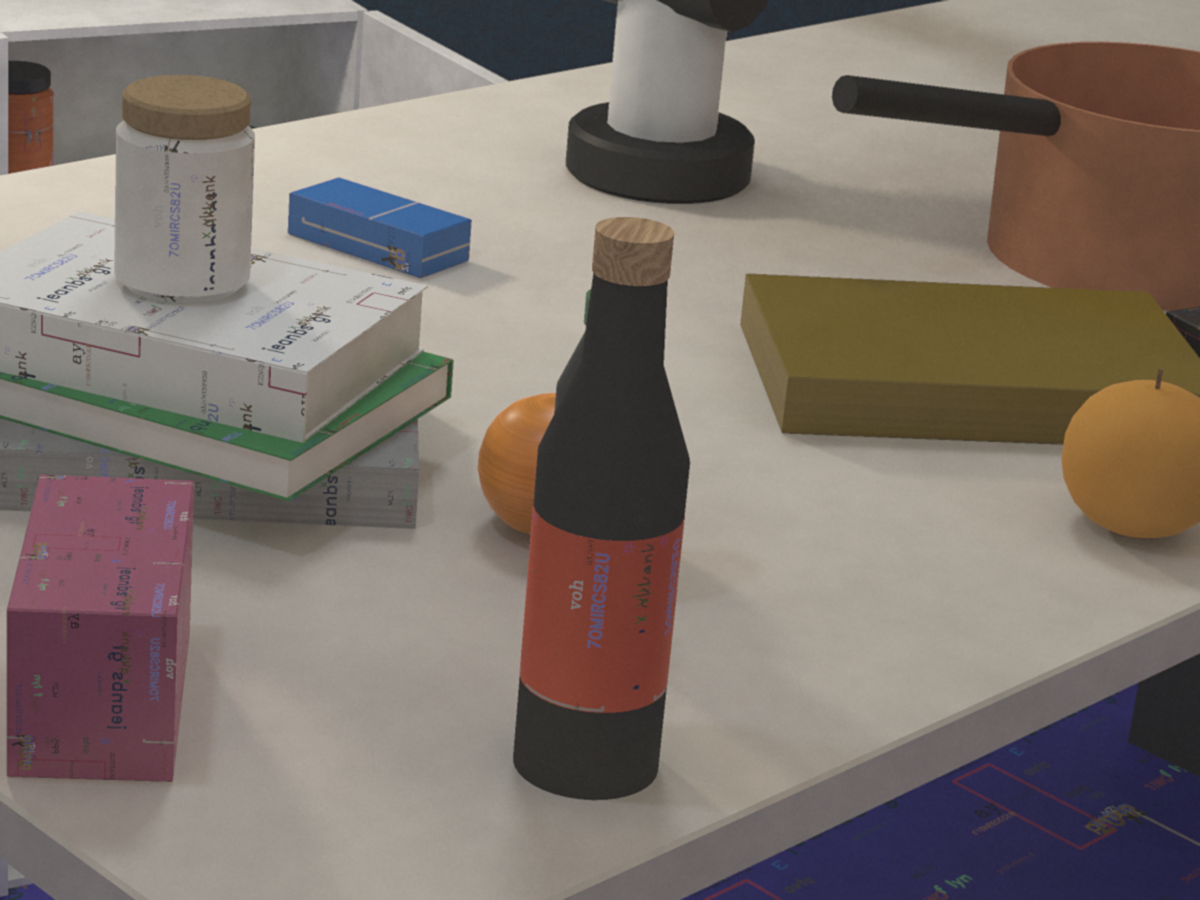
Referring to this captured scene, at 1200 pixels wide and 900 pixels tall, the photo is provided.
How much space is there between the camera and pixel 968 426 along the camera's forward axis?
1.507 m

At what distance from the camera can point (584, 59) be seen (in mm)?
4756

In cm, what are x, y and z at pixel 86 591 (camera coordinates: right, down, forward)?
(-20.0, 5.5, 110.0)

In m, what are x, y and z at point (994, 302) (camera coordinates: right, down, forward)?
(0.226, -0.085, 1.619)

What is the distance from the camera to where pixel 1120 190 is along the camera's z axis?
1.706 meters

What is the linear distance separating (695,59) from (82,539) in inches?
31.22

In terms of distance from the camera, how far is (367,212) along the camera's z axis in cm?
169.1

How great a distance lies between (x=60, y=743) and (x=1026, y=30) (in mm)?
1434

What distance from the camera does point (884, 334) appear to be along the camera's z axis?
5.106 feet

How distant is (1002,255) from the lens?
178.7cm

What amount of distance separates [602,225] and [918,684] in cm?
29.4

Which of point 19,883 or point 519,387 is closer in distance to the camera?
point 519,387

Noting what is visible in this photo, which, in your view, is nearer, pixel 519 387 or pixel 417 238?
pixel 519 387

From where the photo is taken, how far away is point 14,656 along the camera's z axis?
1.089m

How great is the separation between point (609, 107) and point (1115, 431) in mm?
593

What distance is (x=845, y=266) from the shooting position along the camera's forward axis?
175.6cm

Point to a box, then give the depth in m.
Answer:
(950, 355), 1.535 m

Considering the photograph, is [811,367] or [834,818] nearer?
[834,818]
